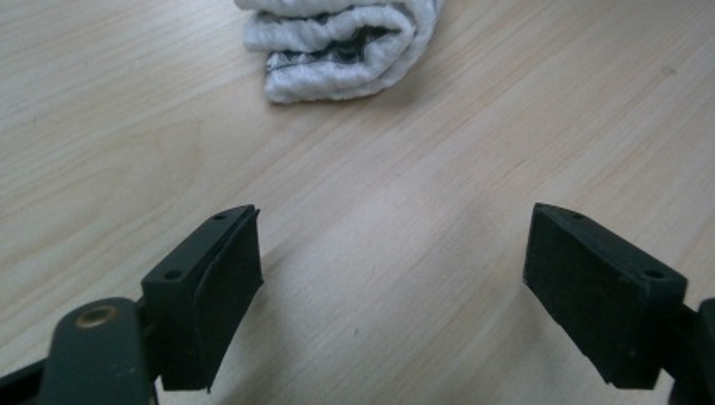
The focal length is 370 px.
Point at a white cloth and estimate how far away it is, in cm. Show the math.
Position in the image: (343, 46)
Endpoints: (258, 51), (424, 51)
Apparent size = 424 - 258 = 166 px
Real size ≈ 6.3 cm
Depth = focal length × real size / apparent size = 370 × 6.3 / 166 = 14.0 cm
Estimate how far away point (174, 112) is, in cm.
13.8
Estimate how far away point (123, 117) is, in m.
0.136
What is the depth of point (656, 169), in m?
0.140
